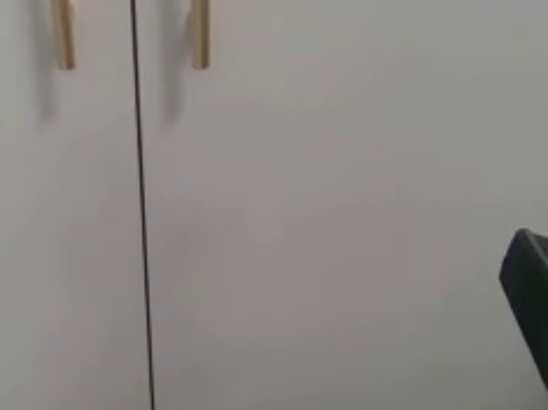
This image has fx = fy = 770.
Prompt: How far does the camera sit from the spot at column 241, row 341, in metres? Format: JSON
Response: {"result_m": 0.641}

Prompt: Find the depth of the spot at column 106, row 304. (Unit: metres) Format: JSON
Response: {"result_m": 0.599}

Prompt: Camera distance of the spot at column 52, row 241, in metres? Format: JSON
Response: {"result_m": 0.560}

